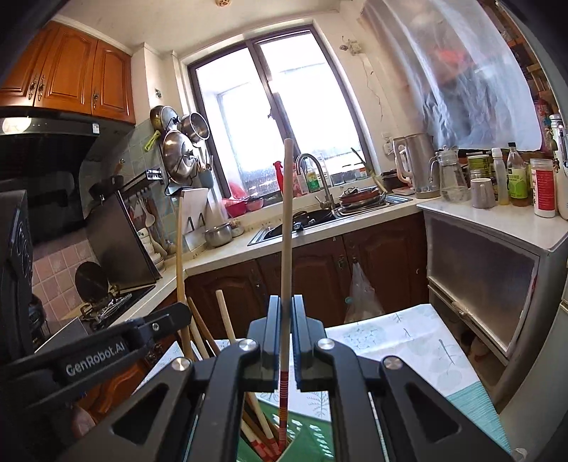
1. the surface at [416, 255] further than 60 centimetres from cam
Yes
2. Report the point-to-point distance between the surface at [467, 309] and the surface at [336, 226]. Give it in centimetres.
~58.6 centimetres
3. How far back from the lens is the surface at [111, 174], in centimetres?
~96.4 centimetres
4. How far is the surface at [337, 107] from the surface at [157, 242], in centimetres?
~144.5 centimetres
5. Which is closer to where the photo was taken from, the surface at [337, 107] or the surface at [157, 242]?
The surface at [157, 242]
